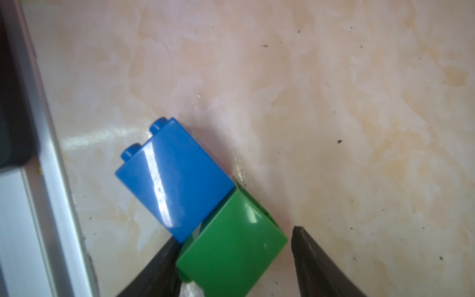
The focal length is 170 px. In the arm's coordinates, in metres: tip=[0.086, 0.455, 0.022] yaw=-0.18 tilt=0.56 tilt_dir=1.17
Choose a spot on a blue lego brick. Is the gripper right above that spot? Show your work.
Blue lego brick: at (172, 175)
Spot straight below the gripper: (239, 238)
Offset right in the picture ≈ -0.032 m
Offset up in the picture ≈ 0.035 m
Picture right, in the arm's axes = (cos(yaw), sin(yaw)) = (cos(-0.18), sin(-0.18)) = (0.984, -0.179)
Picture up, in the arm's axes = (-sin(yaw), cos(yaw)) = (0.179, 0.984)
Move = offset right × picture right + offset up × picture up = -0.032 × (0.984, -0.179) + 0.035 × (0.179, 0.984) = (-0.025, 0.040) m
New position = tip + move = (0.086, 0.455) + (-0.025, 0.040) = (0.061, 0.495) m
Length of the move = √((-0.025)² + 0.040²) = 0.047 m
Lined up (within 0.02 m)? 0.047 ≥ 0.02, so no
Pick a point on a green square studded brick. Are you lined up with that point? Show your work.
Green square studded brick: at (225, 260)
Spot straight below the gripper: (239, 238)
Offset right in the picture ≈ -0.010 m
Offset up in the picture ≈ 0.002 m
Picture right, in the arm's axes = (cos(yaw), sin(yaw)) = (cos(-0.18), sin(-0.18)) = (0.984, -0.179)
Picture up, in the arm's axes = (-sin(yaw), cos(yaw)) = (0.179, 0.984)
Move = offset right × picture right + offset up × picture up = -0.010 × (0.984, -0.179) + 0.002 × (0.179, 0.984) = (-0.009, 0.004) m
New position = tip + move = (0.086, 0.455) + (-0.009, 0.004) = (0.077, 0.459) m
Length of the move = √((-0.009)² + 0.004²) = 0.010 m
Lined up (within 0.02 m)? 0.010 < 0.02, so yes
